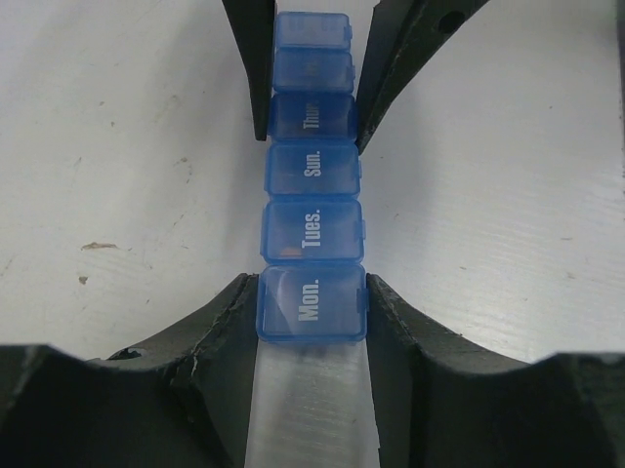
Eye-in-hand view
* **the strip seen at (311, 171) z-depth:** 15.8 cm.
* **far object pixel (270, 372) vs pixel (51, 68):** Pixel (51, 68).
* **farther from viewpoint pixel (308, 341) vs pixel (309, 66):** Pixel (309, 66).
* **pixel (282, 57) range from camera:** 18.1 cm.
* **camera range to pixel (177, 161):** 19.1 cm.
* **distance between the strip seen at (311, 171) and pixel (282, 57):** 6.4 cm.
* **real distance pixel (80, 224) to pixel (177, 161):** 5.4 cm.
